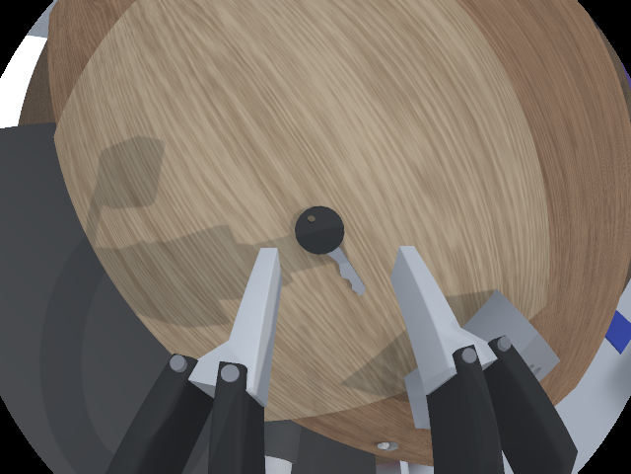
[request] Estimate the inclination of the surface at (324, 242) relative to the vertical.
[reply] about 90°
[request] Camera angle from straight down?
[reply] about 20°
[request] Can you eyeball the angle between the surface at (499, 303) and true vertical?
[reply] about 0°
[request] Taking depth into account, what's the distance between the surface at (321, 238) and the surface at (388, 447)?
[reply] about 353 mm
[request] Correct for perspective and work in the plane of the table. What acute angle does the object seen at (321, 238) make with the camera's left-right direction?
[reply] about 48°
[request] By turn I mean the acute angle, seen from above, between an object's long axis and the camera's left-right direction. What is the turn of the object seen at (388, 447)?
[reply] about 38°
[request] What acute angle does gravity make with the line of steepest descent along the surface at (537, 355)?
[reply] about 90°
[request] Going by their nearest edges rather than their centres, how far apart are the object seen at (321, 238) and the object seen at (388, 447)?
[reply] about 299 mm
